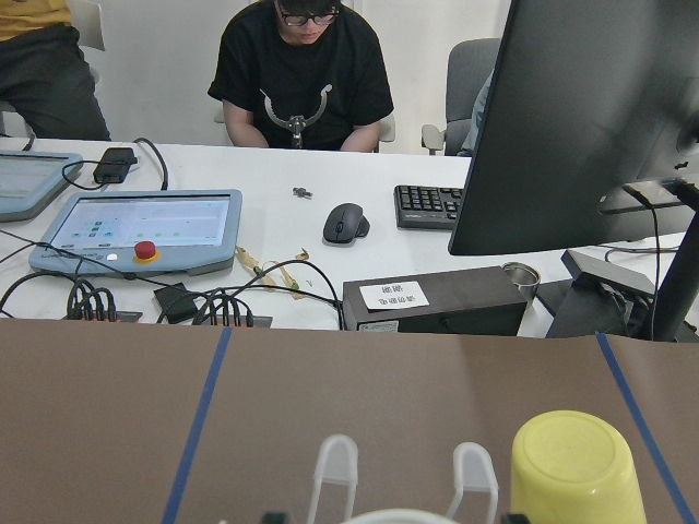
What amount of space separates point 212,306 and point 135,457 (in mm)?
239

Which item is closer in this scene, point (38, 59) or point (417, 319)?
point (417, 319)

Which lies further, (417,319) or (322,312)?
(322,312)

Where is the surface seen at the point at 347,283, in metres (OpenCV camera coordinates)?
(-0.004, 0.030, 0.662)

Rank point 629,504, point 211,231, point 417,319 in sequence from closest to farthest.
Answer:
point 629,504 < point 417,319 < point 211,231

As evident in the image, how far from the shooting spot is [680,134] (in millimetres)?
556

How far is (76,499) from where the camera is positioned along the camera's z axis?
0.38m

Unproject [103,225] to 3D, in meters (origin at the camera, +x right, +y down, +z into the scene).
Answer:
(-0.400, -0.056, 0.816)

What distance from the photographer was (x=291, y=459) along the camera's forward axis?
417mm

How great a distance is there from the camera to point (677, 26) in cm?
47.3

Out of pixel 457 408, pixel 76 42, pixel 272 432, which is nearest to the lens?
pixel 272 432

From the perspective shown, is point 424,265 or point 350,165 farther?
point 350,165

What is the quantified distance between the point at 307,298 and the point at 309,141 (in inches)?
35.68

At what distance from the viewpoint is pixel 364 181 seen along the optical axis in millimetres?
1036

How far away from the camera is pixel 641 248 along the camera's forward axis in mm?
872

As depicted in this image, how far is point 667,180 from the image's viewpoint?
23.62 inches

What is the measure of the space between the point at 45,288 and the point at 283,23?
35.86 inches

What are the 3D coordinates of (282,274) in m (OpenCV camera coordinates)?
(-0.105, 0.022, 0.775)

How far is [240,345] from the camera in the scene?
517 millimetres

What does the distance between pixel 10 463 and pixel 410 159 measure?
36.14 inches

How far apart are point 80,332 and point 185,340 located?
4.29 inches

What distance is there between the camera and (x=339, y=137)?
1.54 meters

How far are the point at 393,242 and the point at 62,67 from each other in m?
1.11
